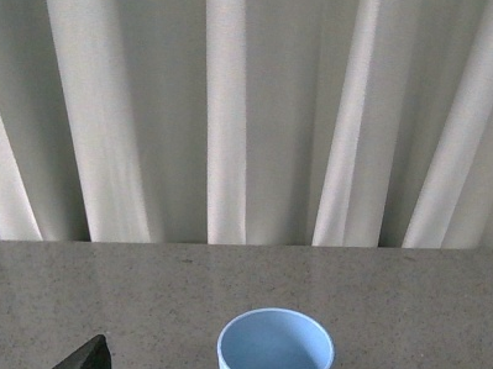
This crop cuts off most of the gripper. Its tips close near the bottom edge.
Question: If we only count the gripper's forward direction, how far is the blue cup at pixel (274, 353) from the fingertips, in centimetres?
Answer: 21.8

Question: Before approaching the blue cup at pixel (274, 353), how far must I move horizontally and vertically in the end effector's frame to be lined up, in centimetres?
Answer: 0.1 to the left and 19.4 down

